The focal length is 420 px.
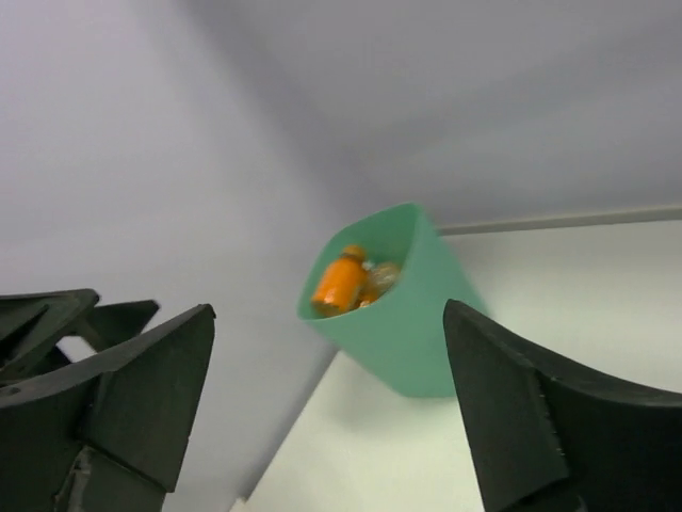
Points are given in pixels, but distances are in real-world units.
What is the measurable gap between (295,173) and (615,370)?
67.3cm

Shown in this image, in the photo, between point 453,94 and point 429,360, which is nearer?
point 429,360

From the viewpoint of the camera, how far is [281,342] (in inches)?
34.82

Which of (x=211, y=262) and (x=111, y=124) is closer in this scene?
(x=111, y=124)

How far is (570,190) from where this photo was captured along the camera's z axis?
735mm

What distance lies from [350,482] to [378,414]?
11.9 cm

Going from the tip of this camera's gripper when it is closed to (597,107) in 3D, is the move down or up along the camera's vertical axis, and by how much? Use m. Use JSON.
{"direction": "up", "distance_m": 0.237}

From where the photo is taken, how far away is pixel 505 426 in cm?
9.6

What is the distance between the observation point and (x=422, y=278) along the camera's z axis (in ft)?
1.75

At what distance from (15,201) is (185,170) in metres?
0.26

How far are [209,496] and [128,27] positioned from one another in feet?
2.82

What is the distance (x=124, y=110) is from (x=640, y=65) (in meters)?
0.77

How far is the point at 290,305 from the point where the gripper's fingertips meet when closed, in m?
0.76

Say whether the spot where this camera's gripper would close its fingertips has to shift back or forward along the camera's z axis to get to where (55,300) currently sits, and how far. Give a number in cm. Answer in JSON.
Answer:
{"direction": "forward", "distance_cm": 17.1}

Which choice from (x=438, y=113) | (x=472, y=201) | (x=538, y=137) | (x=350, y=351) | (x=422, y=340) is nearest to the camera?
(x=422, y=340)

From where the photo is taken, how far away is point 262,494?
2.606ft

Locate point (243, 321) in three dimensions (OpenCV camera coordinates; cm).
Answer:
(-19.7, 12.4, 83.5)

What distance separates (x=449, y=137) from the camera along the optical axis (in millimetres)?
788

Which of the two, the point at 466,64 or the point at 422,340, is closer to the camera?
the point at 422,340

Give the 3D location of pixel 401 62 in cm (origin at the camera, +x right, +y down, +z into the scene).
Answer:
(9.9, -33.4, 71.2)

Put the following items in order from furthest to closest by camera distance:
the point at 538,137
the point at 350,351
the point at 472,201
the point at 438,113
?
the point at 472,201
the point at 438,113
the point at 538,137
the point at 350,351

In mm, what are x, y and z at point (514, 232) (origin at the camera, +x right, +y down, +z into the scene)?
(336, -53, 825)

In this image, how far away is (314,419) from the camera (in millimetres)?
837

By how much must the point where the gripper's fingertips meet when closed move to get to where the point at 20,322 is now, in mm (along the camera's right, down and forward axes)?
(-233, 28, 159)

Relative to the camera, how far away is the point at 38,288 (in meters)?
0.63

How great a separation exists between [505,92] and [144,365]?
2.275 ft

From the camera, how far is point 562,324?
0.62 m
